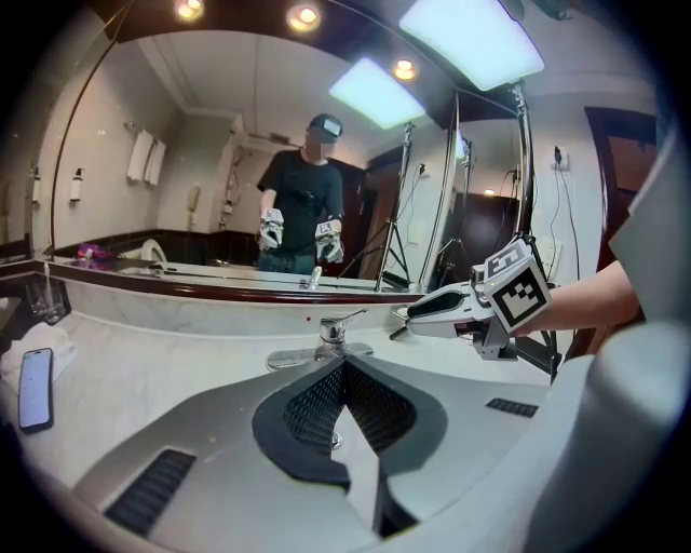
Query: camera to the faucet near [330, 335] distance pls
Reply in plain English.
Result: The faucet near [330, 335] is at a depth of 32.5 cm.
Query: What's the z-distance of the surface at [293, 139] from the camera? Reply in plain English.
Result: Relative to the camera, the surface at [293, 139] sits at a depth of 156.0 cm.
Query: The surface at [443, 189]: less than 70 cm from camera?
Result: no
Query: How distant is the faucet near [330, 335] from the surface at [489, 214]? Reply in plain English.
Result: As the crow flies, the surface at [489, 214] to the faucet near [330, 335] is 97.9 cm.
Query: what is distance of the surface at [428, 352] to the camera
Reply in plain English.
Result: The estimated depth of the surface at [428, 352] from the camera is 45.7 cm.
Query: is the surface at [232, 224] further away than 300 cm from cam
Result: no
